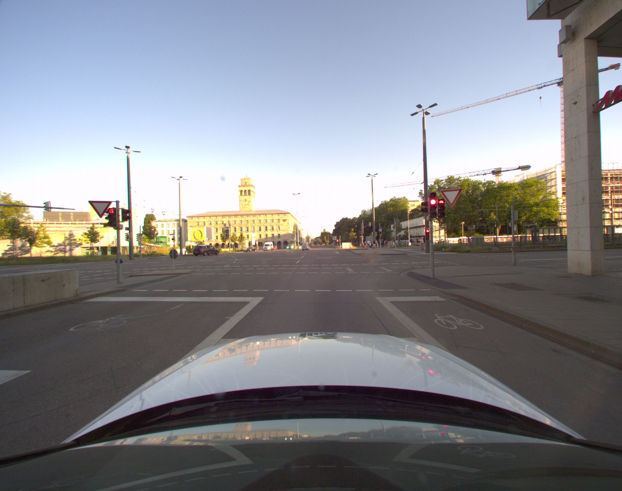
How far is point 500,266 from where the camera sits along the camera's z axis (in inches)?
510

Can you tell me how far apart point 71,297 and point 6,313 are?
4.77 feet

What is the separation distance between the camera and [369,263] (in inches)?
655

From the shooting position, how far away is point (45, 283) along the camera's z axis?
5.93 metres

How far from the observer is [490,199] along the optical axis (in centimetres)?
6931

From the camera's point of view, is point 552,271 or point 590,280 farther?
point 552,271

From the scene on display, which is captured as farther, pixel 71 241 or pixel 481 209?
pixel 481 209

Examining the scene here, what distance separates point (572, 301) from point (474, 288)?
2119 mm

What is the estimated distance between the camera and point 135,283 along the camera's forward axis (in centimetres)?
975

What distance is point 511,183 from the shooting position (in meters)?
66.3

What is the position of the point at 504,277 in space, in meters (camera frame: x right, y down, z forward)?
(7.47, 1.32, 9.20)

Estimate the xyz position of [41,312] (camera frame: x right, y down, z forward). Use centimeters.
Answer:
(-641, 157, 544)

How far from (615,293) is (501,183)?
7898cm

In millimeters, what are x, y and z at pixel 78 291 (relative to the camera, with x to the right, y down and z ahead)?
(-6832, 1358, 6705)

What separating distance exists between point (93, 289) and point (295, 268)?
8.95m

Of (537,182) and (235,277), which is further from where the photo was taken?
(537,182)

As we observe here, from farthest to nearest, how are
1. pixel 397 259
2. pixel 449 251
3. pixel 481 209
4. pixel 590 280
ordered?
pixel 481 209
pixel 449 251
pixel 397 259
pixel 590 280

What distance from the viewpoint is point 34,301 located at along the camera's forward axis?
18.6 ft

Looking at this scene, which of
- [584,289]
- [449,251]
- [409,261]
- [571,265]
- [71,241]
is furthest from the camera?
[71,241]

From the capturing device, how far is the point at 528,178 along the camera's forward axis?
2674 inches

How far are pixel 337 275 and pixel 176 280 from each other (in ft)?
23.7

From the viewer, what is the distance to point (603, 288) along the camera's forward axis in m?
6.96

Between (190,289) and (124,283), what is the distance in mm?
4397
